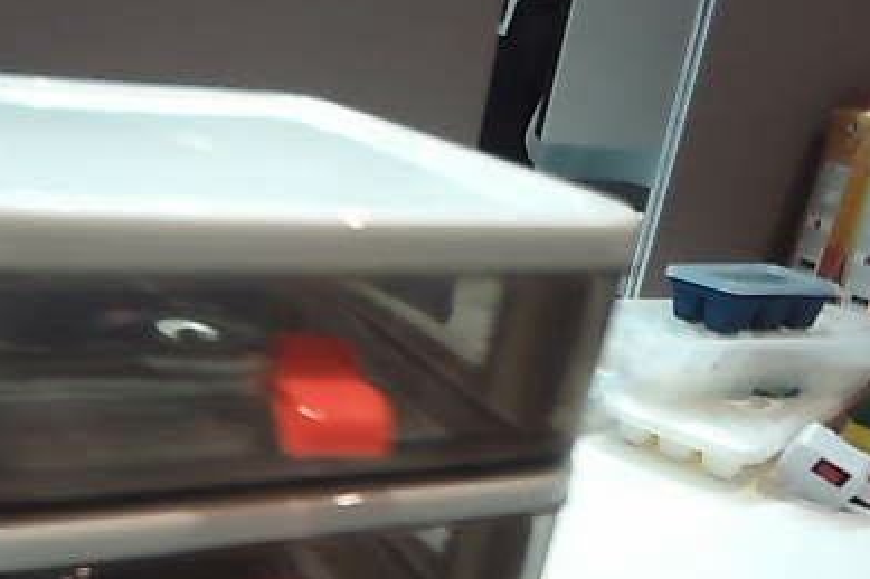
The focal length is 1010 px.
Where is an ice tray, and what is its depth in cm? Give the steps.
Position in the image: (759, 300)
Endpoints: (672, 298), (835, 298)
Apparent size = 835 - 672 = 163 px
Real size: about 12.2 cm
Distance from the camera = focal length * real size / apparent size = 1010 * 12.2 / 163 = 75.6 cm
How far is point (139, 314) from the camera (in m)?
0.17
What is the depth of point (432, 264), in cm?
18.4
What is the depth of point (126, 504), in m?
0.18
